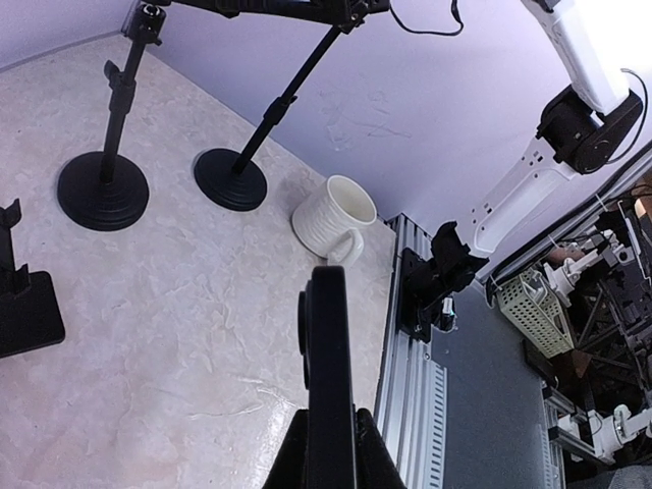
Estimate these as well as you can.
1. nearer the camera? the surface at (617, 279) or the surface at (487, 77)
the surface at (487, 77)
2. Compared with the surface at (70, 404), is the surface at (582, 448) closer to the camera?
no
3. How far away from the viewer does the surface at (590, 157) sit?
14.3 inches
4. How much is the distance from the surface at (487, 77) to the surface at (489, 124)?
3.7 inches
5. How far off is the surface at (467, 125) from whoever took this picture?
25.0 inches
